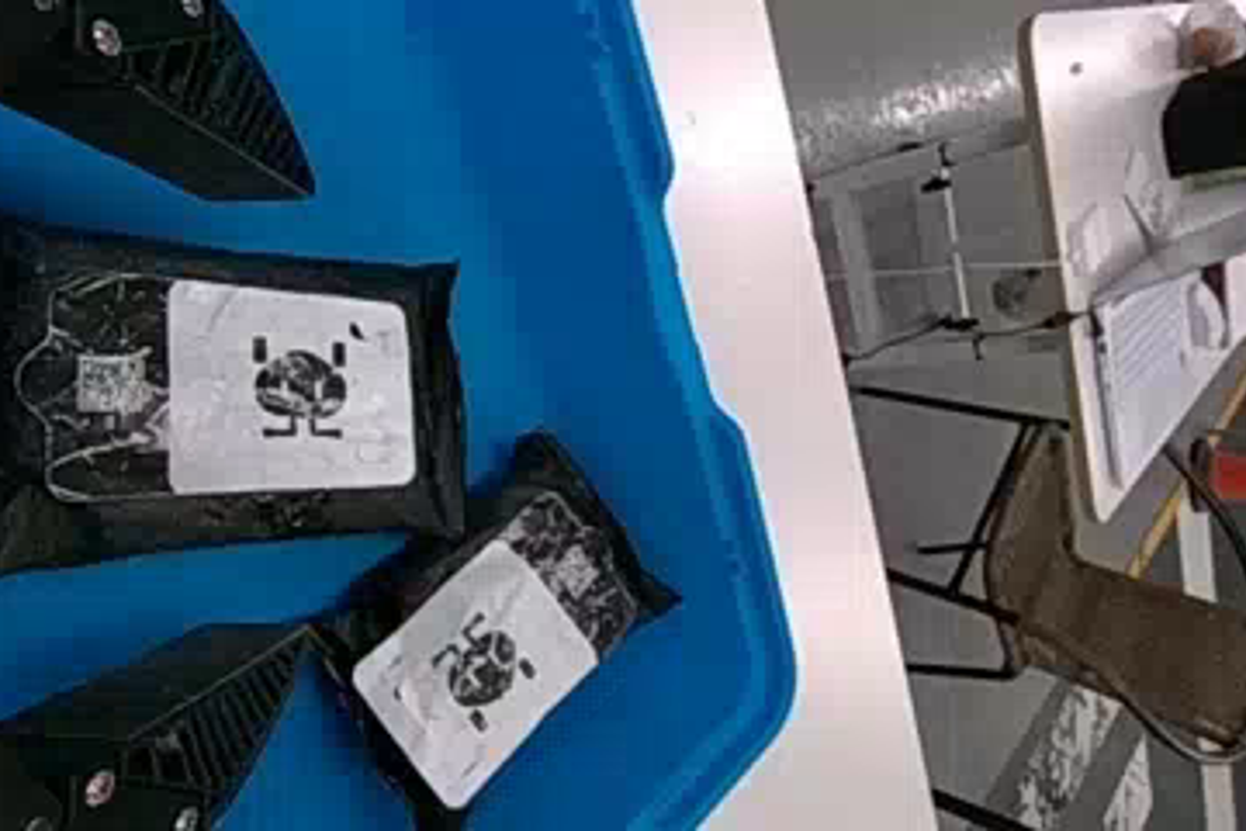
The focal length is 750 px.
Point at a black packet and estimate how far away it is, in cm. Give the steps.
Location: (219, 389)
Edge pixels: (212, 251), (212, 545)
Size in the image = 545 - 251 = 294 px
True size ≈ 7.8 cm
Distance from the camera = focal length * true size / size in the image = 750 * 7.8 / 294 = 19.9 cm
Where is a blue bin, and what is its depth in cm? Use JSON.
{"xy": [475, 105], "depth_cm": 26.0}
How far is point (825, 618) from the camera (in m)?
0.433
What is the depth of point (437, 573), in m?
0.242
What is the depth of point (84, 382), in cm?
17.4
